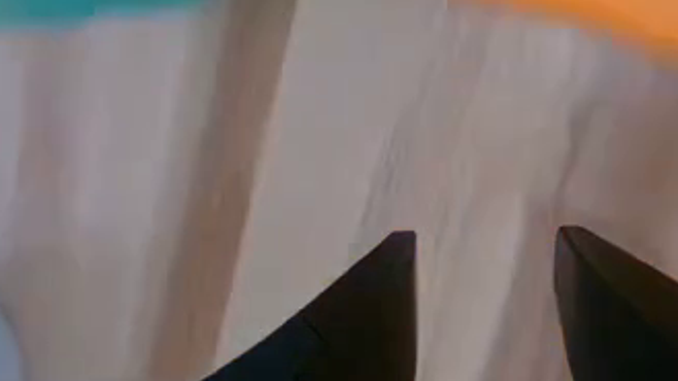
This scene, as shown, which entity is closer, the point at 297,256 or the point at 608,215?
the point at 608,215

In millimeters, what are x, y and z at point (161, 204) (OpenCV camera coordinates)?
(-65, 5, 261)

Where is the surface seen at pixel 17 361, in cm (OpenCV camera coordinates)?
(-14.8, 7.9, 33.4)

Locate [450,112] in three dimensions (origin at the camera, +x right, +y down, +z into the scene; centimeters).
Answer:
(3.2, -2.2, 18.5)

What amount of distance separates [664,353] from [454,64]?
12.8cm

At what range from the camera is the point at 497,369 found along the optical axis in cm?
19.1

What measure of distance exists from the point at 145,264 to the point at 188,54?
0.282 ft

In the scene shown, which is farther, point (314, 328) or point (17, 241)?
point (17, 241)

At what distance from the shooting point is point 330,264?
219mm

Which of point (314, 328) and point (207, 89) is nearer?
point (314, 328)

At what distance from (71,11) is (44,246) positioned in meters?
0.15

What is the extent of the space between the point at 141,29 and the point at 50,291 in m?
0.13

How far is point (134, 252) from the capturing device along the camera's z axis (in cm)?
27.4

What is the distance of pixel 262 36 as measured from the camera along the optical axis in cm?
21.9

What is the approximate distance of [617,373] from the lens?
7.9 cm

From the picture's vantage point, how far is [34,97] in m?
0.29

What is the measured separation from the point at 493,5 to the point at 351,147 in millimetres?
62

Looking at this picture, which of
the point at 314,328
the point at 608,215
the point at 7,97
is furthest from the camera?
the point at 7,97

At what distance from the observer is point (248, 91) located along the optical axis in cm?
22.7

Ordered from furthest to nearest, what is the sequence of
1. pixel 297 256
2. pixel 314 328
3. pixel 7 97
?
pixel 7 97, pixel 297 256, pixel 314 328

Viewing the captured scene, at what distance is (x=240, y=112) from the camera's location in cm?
23.0

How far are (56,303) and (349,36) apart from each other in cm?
19.1

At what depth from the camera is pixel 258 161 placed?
0.753ft
